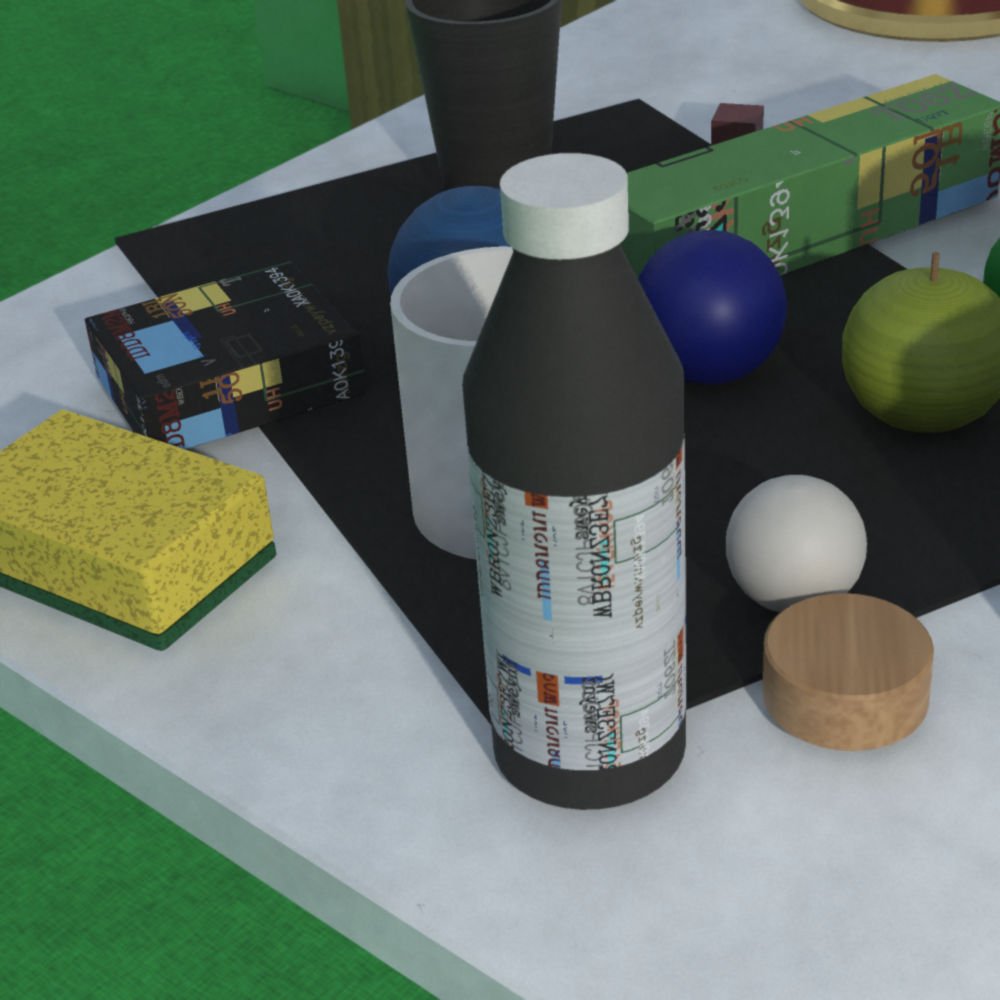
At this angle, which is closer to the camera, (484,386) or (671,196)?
(484,386)

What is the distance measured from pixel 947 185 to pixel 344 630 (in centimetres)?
35.4

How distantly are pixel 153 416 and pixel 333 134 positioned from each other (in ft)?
7.518

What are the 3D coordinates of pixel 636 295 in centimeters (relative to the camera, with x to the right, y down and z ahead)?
(3.3, -4.9, 44.7)

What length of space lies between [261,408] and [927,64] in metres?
0.439

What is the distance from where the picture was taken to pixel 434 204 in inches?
27.10

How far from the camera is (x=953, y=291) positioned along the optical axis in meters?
0.630

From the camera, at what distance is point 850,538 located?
55.6 cm

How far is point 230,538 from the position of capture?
23.61 inches

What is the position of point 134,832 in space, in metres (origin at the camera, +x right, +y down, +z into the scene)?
(-0.325, 0.296, 1.649)

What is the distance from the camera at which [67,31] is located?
10.959 feet

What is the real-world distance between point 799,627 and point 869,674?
0.092 ft

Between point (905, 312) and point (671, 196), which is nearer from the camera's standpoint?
point (905, 312)

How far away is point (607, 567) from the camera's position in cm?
46.7

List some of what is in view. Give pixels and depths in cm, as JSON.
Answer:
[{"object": "bottle", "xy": [578, 498], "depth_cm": 45.4}, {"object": "cylinder", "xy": [847, 671], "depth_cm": 52.3}]

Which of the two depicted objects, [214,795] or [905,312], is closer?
[214,795]

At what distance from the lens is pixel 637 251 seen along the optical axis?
72.9 cm

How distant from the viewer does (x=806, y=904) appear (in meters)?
0.484
